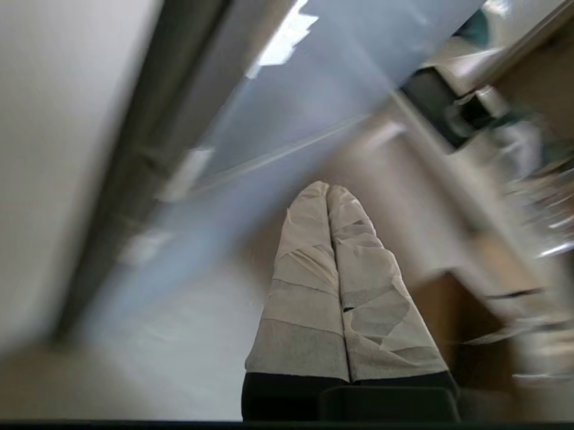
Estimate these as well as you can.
Operator: What's the depth to the spot at pixel <72, 252>?
Robot: The spot at pixel <72, 252> appears at a camera distance of 607mm.
Operator: depth from camera for the spot at pixel <185, 137>
Robot: The camera's distance to the spot at pixel <185, 137> comes out to 404mm.
Operator: Pick the nearer of the spot at pixel <140, 406> and the spot at pixel <570, 321>.
Robot: Between the spot at pixel <140, 406> and the spot at pixel <570, 321>, the one that comes first in depth is the spot at pixel <570, 321>.
